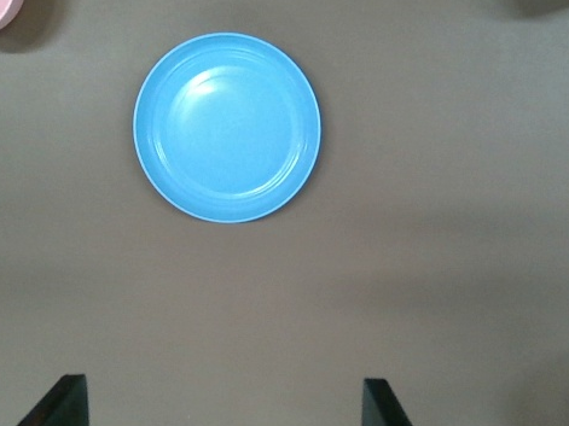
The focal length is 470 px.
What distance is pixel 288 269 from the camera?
552 mm

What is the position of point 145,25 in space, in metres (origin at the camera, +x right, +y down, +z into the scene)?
(-0.149, -0.201, 0.494)

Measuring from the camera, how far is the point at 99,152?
0.521 m

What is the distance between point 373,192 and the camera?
535mm

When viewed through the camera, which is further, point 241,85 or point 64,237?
point 64,237

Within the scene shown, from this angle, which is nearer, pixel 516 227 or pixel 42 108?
pixel 42 108

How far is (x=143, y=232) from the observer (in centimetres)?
54.1

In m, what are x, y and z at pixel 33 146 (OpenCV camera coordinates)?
(-0.287, -0.076, 0.518)

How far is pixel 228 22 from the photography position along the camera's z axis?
1.624 ft

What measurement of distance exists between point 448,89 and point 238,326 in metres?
0.361

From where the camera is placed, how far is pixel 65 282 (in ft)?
1.812

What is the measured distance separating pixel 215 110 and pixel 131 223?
0.543 ft

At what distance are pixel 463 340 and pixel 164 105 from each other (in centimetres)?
44.5

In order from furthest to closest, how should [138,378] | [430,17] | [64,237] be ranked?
[138,378] > [64,237] > [430,17]

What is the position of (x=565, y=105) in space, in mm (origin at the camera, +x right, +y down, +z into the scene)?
(303, -116, 518)

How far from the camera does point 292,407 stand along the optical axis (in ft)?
1.937

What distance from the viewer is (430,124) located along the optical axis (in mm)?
520

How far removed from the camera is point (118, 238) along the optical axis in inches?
21.32

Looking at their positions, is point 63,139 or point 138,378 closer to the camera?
point 63,139

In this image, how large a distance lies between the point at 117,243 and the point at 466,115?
0.421 m

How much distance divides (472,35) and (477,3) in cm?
3.2

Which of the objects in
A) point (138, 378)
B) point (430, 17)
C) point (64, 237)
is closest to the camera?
point (430, 17)

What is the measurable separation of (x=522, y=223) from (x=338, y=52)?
284mm
